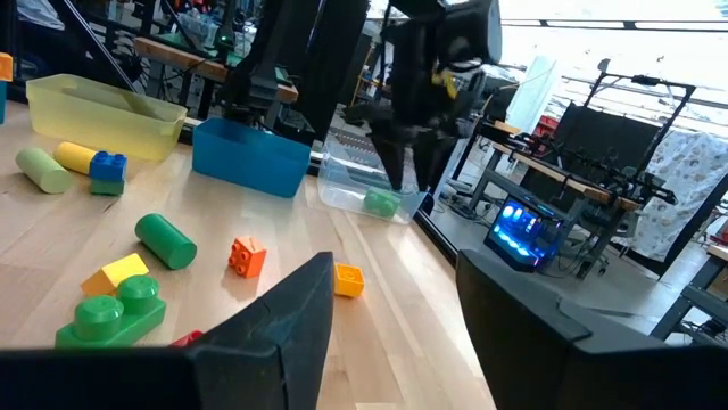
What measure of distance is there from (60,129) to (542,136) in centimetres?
438.9

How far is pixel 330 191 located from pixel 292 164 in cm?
9.1

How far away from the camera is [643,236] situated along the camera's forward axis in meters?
4.543

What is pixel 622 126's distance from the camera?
346.6 centimetres

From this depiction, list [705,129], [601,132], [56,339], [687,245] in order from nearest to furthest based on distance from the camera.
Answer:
1. [56,339]
2. [601,132]
3. [705,129]
4. [687,245]

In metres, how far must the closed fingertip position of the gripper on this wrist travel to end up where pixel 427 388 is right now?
0.267

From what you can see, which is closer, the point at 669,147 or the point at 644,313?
the point at 644,313

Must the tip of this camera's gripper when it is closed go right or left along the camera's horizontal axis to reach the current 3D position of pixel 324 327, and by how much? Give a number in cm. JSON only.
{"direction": "left", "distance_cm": 1.8}

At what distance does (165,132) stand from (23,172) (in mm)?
188

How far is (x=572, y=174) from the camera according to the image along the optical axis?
337.2cm

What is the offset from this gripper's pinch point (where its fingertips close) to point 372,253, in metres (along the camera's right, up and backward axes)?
(0.013, -0.050, -0.425)

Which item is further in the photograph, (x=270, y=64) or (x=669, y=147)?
(x=669, y=147)

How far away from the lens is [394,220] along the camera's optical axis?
2.238 feet

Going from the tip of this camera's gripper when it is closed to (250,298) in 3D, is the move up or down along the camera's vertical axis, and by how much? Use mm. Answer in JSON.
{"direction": "down", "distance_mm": 71}

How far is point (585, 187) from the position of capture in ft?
10.326

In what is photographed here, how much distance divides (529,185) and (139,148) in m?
3.863

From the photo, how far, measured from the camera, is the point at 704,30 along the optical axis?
367.4 cm

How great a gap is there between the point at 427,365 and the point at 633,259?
5546 millimetres

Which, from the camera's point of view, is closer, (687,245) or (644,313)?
(644,313)

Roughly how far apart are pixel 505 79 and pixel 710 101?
1.960 m

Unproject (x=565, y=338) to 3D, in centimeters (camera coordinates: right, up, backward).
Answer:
(3.5, -2.2, -6.1)

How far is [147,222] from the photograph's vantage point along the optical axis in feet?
1.199

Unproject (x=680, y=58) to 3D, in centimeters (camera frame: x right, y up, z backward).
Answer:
(334.5, 151.2, -376.8)

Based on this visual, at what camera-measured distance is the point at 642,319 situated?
308.2 centimetres

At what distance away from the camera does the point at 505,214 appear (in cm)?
356.8

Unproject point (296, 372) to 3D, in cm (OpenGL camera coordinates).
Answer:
(-1.1, -3.1, -6.8)

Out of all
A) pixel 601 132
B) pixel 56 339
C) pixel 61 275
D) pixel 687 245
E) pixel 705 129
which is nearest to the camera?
pixel 56 339
